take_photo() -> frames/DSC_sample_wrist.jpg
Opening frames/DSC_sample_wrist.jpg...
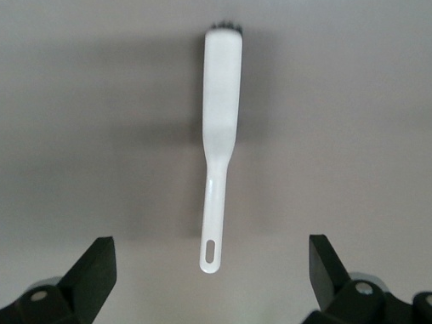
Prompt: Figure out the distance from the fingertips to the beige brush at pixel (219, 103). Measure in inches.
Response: 8.4

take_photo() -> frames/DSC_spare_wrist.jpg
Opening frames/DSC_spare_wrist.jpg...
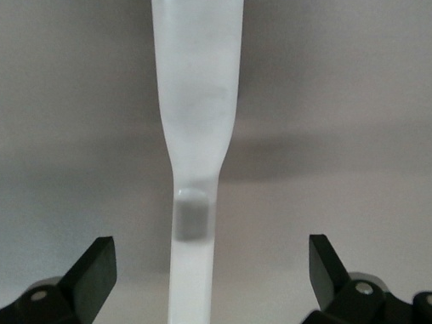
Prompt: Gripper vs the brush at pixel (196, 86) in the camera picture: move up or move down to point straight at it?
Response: up

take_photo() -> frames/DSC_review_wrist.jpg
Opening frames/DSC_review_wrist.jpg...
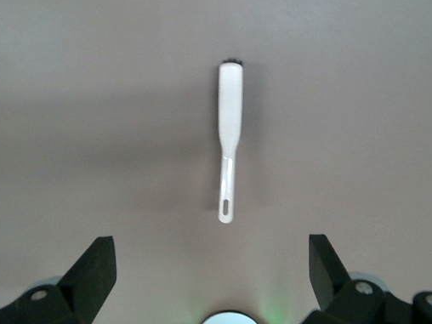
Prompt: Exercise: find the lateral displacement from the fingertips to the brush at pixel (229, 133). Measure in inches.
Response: 0.3 right

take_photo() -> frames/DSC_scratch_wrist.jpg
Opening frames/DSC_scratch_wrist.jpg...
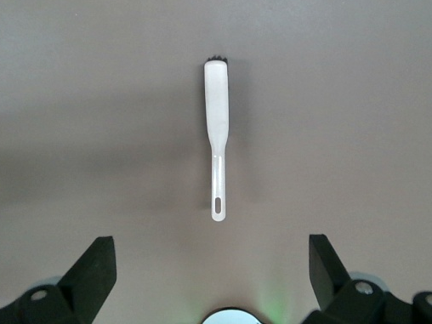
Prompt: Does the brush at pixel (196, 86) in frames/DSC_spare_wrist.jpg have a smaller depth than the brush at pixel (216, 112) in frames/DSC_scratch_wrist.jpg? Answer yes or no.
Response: Yes.

